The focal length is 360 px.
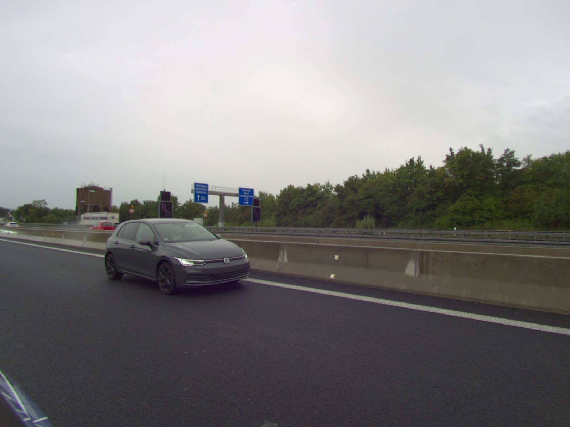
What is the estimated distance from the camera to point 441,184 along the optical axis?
2027 inches

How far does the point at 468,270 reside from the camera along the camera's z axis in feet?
20.1

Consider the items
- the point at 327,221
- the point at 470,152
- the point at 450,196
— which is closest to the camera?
the point at 470,152

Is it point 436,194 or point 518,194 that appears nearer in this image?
point 518,194

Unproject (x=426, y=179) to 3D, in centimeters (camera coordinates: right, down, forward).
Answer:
(2195, -520, 5449)

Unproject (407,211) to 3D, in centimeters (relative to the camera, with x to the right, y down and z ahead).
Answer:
(1943, -22, 5588)

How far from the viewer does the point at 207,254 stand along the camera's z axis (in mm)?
7981

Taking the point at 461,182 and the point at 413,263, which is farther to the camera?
the point at 461,182

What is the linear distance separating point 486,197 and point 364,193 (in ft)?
62.2

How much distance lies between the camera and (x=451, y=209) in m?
48.3

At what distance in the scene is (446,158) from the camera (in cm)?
5201

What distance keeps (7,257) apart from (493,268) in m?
17.5

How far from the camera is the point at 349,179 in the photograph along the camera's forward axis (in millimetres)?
66860

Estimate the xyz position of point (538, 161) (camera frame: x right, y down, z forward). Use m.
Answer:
(32.42, -6.47, 44.65)

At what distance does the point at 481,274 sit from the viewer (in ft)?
19.6

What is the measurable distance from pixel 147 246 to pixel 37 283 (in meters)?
3.11

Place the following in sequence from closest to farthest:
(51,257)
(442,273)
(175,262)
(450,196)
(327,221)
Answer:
(442,273)
(175,262)
(51,257)
(450,196)
(327,221)

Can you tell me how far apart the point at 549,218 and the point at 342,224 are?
108 ft

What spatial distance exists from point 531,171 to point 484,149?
725cm

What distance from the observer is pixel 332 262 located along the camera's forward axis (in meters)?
8.04

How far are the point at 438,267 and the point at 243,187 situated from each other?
6577 centimetres

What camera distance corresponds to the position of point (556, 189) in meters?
41.5

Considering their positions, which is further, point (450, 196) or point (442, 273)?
point (450, 196)
